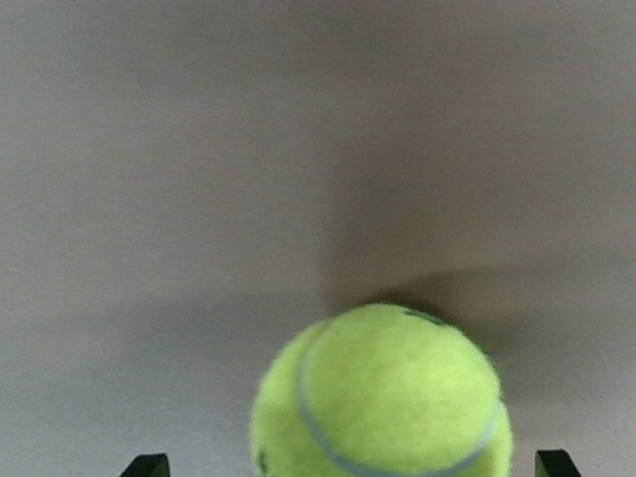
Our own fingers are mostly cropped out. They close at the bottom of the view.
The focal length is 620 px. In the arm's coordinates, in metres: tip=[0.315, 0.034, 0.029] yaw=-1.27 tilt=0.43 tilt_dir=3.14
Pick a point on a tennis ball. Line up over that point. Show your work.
Tennis ball: at (378, 439)
Where the gripper would land: (354, 463)
Offset right in the picture ≈ 0.009 m
Offset up in the picture ≈ 0.025 m
Picture right, in the arm's axes = (cos(yaw), sin(yaw)) = (cos(-1.27), sin(-1.27)) = (0.296, -0.955)
Picture up, in the arm's axes = (-sin(yaw), cos(yaw)) = (0.955, 0.296)
Move = offset right · picture right + offset up · picture up = 0.009 · (0.296, -0.955) + 0.025 · (0.955, 0.296) = (0.027, -0.001) m
Target = tip + move = (0.315, 0.034) + (0.027, -0.001) = (0.342, 0.033) m
Length of the move = √(0.027² + (-0.001)²) = 0.027 m
Lined up before moving (within 0.02 m)? 0.027 ≥ 0.02, so no
